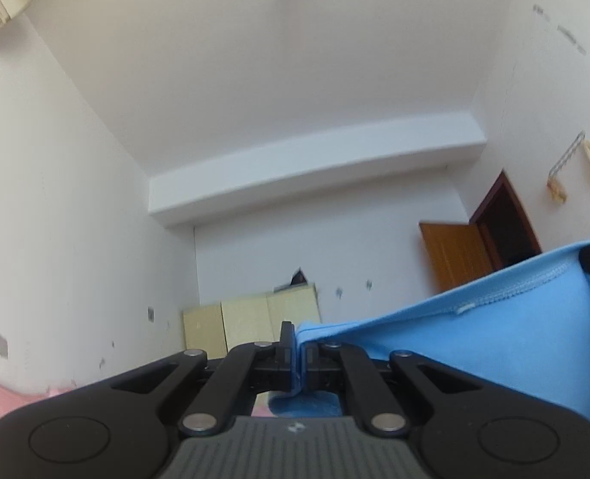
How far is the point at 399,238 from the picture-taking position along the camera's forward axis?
2912mm

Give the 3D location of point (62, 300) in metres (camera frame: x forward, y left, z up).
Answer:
(1.283, 1.166, -0.294)

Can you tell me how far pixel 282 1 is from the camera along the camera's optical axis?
136.5 cm

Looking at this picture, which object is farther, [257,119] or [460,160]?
[460,160]

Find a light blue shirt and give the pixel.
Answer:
(484, 338)

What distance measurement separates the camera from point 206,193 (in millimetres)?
2413

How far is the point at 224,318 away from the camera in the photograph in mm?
2472

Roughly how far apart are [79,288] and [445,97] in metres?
2.81

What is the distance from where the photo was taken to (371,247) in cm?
290.9

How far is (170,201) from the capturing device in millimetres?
2431

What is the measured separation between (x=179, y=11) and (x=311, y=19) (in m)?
0.72

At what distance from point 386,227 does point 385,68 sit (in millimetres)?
1510

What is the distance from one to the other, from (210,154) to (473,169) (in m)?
2.28

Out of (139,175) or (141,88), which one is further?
(139,175)

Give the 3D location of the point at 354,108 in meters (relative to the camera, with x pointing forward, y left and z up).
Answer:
(2.242, -0.443, 0.980)

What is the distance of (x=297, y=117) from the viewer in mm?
2265

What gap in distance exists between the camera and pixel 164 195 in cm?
245.6

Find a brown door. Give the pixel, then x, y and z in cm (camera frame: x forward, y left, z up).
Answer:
(456,256), at (252.4, -139.1, -13.4)

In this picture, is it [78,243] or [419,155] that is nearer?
[78,243]
